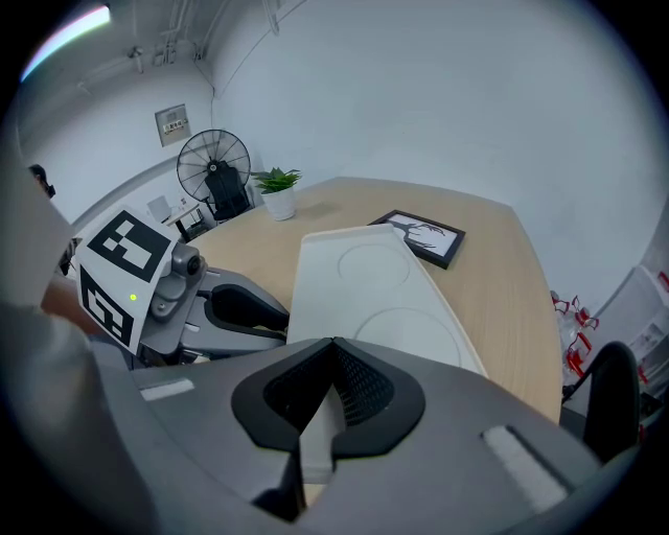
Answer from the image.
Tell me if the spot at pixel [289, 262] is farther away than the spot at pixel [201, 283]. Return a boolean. true
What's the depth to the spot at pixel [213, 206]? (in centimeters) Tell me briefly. 196 centimeters from the camera.
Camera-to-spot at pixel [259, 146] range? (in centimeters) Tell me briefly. I'd say 136 centimeters.
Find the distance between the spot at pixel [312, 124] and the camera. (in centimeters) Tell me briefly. About 87 centimeters.
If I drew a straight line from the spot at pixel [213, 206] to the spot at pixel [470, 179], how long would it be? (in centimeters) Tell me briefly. Estimated: 287 centimeters.
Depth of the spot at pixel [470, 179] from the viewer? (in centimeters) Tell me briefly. The depth is 53 centimeters.
